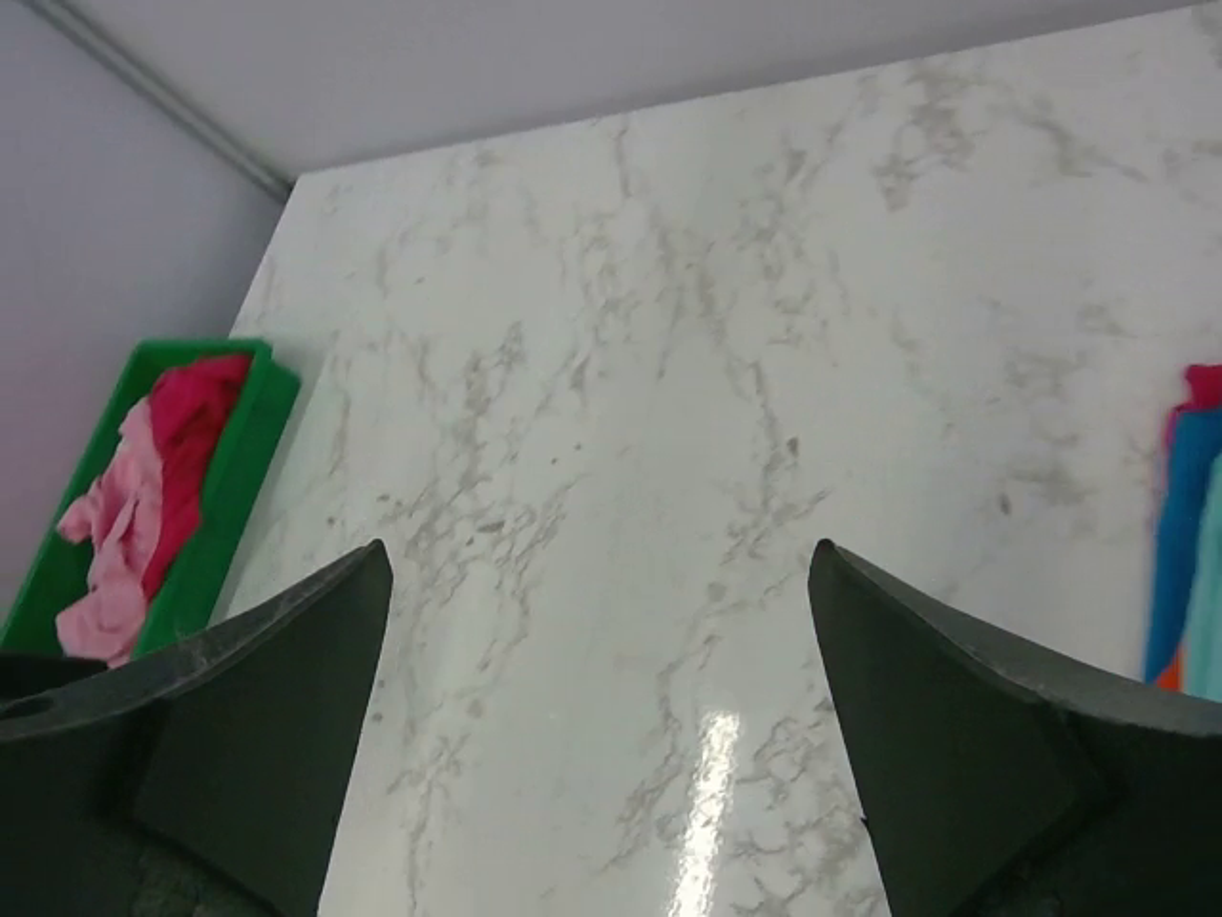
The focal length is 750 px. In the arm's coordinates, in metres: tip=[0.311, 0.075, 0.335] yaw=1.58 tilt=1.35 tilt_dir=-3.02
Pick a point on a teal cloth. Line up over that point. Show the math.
Teal cloth: pixel (1203, 631)
Where the gripper would land: (875, 729)
Gap right in the picture ≈ 0.144 m
Gap up in the picture ≈ 0.022 m
Picture right, in the arm's axes = (cos(yaw), sin(yaw)) = (cos(1.58), sin(1.58)) = (-0.009, 1.000)
Picture up, in the arm's axes = (-sin(yaw), cos(yaw)) = (-1.000, -0.009)
Move = gap right * picture right + gap up * picture up = 0.144 * (-0.009, 1.000) + 0.022 * (-1.000, -0.009) = (-0.023, 0.144) m
Target = tip + move = (0.311, 0.075) + (-0.023, 0.144) = (0.288, 0.219) m
Distance to move = sqrt((-0.023)^2 + 0.144^2) = 0.146 m
Lined up already (within 0.02 m)? 0.146 >= 0.02, so no
